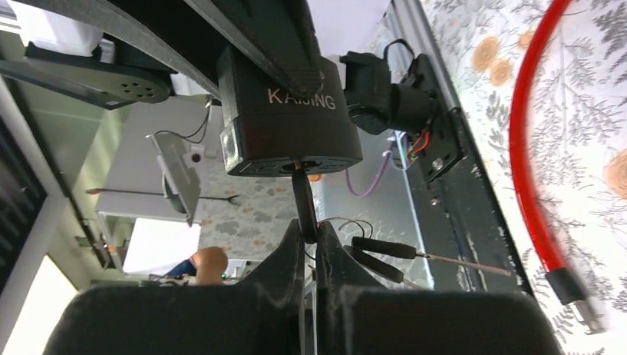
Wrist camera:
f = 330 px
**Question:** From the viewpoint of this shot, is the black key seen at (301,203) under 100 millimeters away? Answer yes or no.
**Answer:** no

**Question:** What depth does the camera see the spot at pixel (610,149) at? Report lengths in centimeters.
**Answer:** 25.2

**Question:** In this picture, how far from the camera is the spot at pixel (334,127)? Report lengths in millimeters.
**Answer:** 131

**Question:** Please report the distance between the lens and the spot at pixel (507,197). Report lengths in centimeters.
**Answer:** 33.4

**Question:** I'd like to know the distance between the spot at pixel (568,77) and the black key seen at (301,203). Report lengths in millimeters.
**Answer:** 299

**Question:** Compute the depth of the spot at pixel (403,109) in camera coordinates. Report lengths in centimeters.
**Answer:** 43.5

